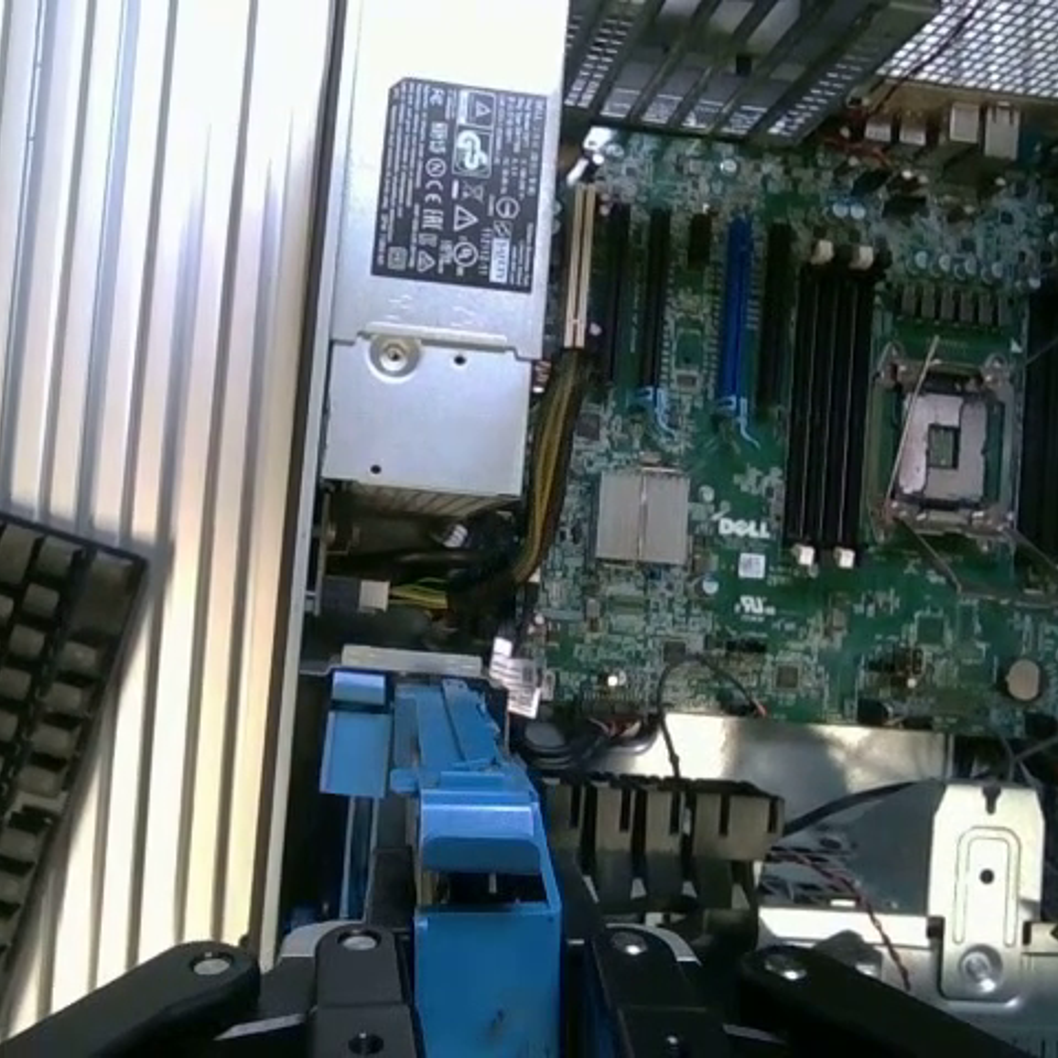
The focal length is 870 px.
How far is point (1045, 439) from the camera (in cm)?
43.4
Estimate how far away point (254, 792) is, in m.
0.42
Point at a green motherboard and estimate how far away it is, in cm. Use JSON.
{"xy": [962, 633], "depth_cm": 43.0}
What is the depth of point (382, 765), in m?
0.27
